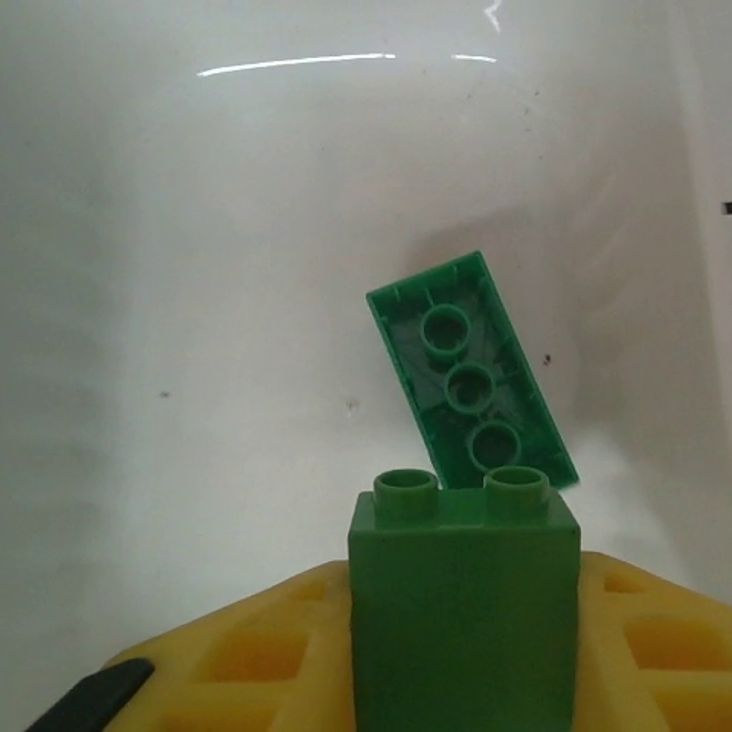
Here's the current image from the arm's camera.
1. how far to the flat green lego located at (471,374) from gripper tips in each direction
0.4 centimeters right, 0.5 centimeters up and 6.6 centimeters forward to get there.
2. how far is the white container located at (191,305) off the gripper line vertically in the hand cam
Target offset 1.1 centimeters up.
3. which way to nudge the arm for the white container located at (191,305), left or right
I'm going with left.
4. Determine the axial distance between the fingertips and the white container located at (191,305).
It's 9.8 centimeters.
